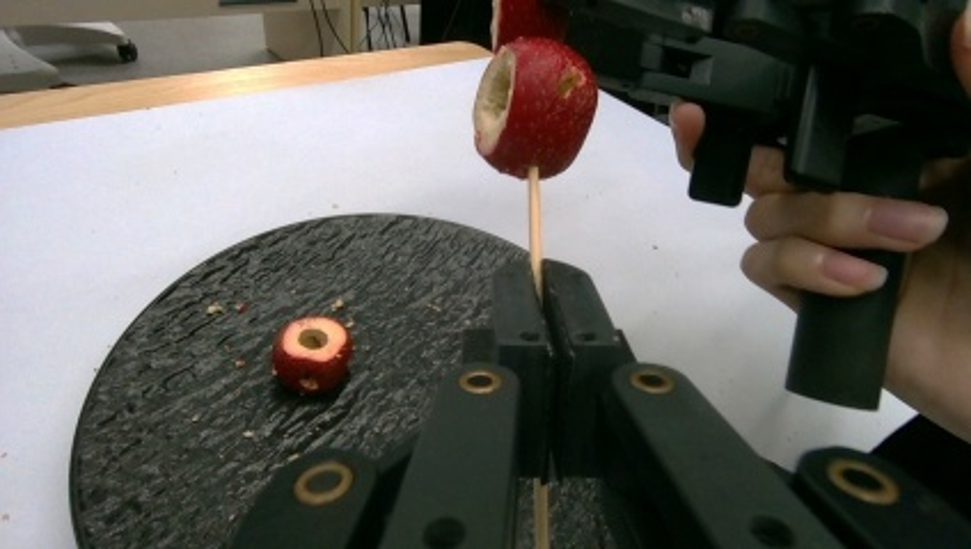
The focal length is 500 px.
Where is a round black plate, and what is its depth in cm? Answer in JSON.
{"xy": [172, 435], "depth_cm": 17.0}
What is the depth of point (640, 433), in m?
0.061
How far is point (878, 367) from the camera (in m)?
0.139
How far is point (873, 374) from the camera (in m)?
0.139
